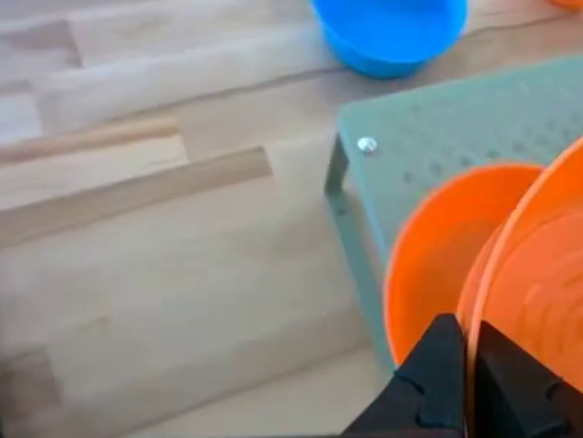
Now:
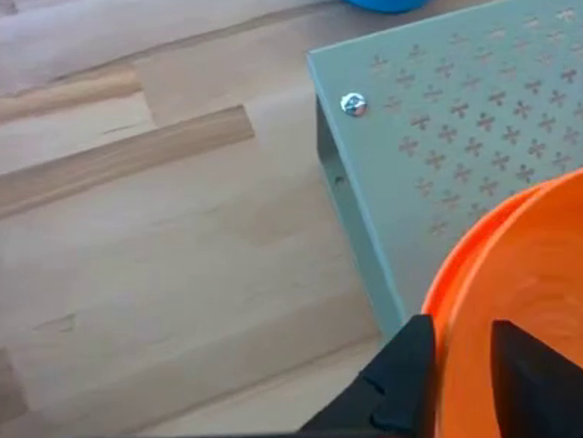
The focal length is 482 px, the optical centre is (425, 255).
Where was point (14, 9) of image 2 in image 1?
[80, 63]
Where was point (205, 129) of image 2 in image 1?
[230, 166]
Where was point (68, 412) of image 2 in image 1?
[96, 403]
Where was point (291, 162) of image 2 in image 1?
[301, 196]
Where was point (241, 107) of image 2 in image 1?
[260, 149]
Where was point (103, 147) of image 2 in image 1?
[143, 177]
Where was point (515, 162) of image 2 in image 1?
hidden
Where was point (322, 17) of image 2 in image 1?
[332, 80]
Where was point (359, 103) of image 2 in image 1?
[373, 145]
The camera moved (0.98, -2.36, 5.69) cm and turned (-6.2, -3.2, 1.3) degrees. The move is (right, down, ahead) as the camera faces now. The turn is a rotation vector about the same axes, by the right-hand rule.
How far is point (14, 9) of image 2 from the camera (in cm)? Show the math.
In image 1: (80, 63)
Lens distortion: small
Without the rotation = (80, 63) rotated by (6.2, 3.2, -1.3) degrees = (99, 16)
Disparity in x = 99 - 14 = 85 px
Pixels from centre = 99 - 425 = -326 px
Depth = (focal length · move right - pixels from centre · move ahead) / disparity = (482 · 0.98 - (-326) · 5.69) / 85 = (472.36 - (-1854.94)) / 85 = 2327.3 / 85 = 27.4 cm
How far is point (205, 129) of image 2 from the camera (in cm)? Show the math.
In image 1: (230, 166)
Lens distortion: small
Without the rotation = (230, 166) rotated by (6.2, 3.2, -1.3) degrees = (254, 117)
Disparity in x = 254 - 205 = 49 px
Pixels from centre = 254 - 425 = -171 px
Depth = (focal length · move right - pixels from centre · move ahead) / disparity = (482 · 0.98 - (-171) · 5.69) / 49 = (472.36 - (-972.99)) / 49 = 1445.35 / 49 = 29.5 cm
